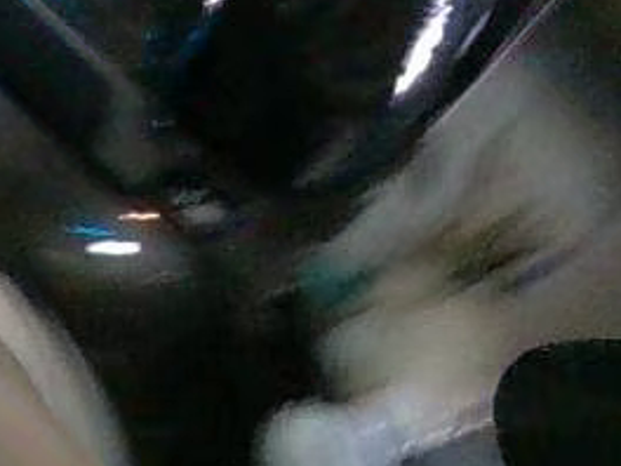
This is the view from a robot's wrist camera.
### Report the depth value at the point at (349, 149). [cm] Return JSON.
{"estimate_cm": 48.9}

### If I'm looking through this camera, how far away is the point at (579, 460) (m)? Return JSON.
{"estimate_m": 0.092}

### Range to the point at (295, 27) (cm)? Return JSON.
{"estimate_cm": 46.5}

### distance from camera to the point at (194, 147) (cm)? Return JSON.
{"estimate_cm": 48.4}

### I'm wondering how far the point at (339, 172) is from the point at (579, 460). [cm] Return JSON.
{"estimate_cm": 40.6}

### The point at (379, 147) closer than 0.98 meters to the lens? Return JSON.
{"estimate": true}

